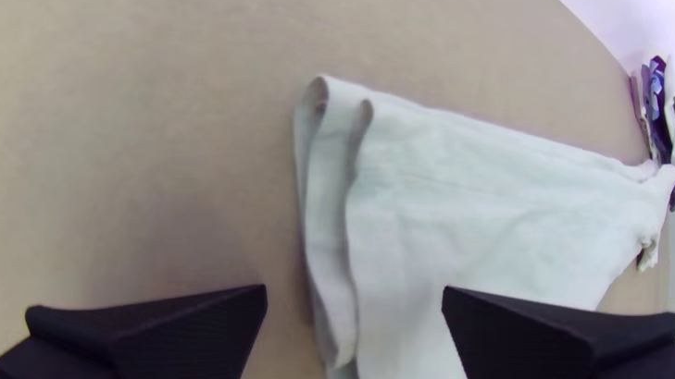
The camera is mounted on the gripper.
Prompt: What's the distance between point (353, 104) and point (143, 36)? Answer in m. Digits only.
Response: 0.100

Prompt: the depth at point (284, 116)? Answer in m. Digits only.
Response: 0.129

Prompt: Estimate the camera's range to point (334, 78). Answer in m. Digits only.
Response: 0.141

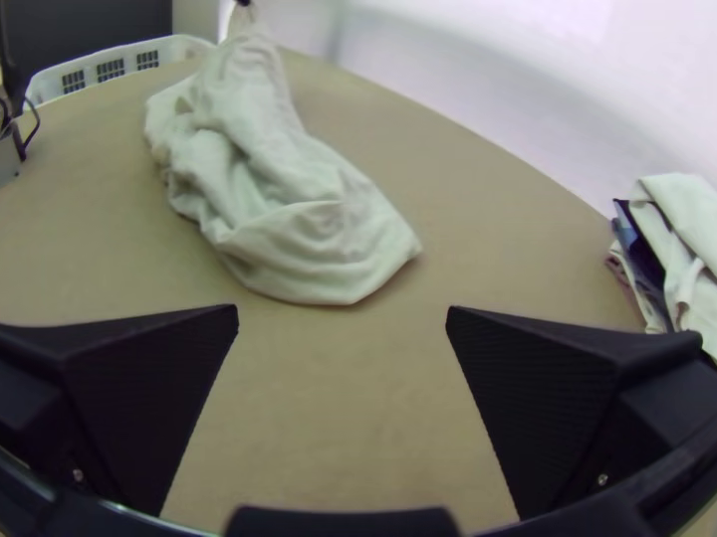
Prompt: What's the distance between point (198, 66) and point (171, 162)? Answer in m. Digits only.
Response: 0.504

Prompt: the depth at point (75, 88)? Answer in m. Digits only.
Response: 0.677

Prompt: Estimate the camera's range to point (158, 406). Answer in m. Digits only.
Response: 0.063

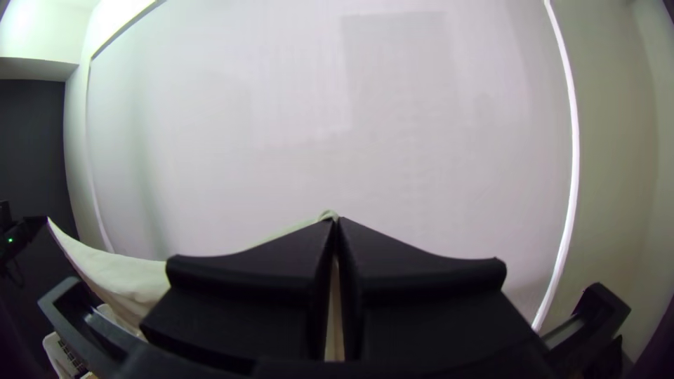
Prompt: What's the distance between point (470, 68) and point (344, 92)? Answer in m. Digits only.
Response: 0.301

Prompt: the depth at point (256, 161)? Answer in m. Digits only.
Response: 0.563

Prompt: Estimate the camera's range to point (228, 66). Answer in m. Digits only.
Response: 0.551

